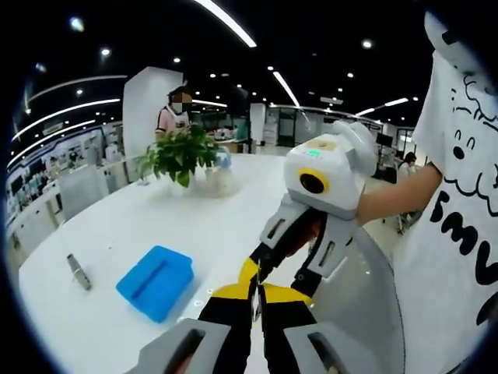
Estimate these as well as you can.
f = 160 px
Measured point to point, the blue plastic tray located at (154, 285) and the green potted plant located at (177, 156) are 480 millimeters apart.
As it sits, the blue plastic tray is 49 millimeters tall.
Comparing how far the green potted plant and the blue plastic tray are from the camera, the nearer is the blue plastic tray.
